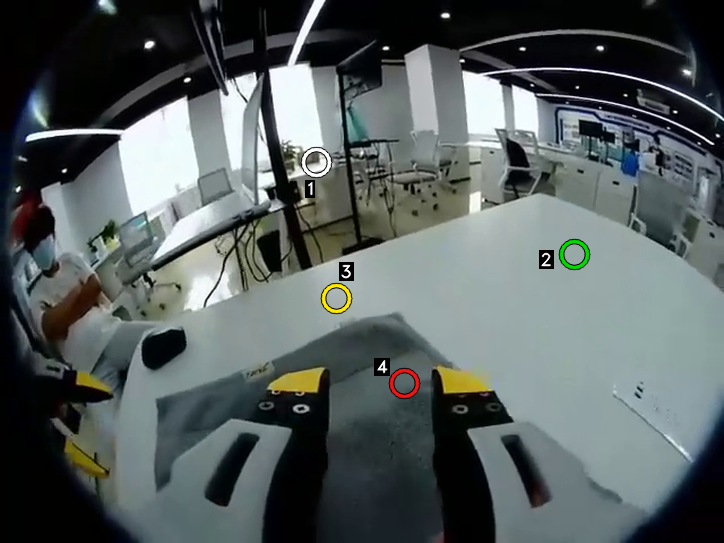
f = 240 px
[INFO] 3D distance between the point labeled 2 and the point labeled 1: 273.6 centimeters.
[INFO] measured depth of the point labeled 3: 34.1 centimeters.
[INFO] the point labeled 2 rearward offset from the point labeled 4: 13.5 centimeters.
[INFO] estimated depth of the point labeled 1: 257.4 centimeters.
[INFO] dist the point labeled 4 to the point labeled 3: 16.9 centimeters.
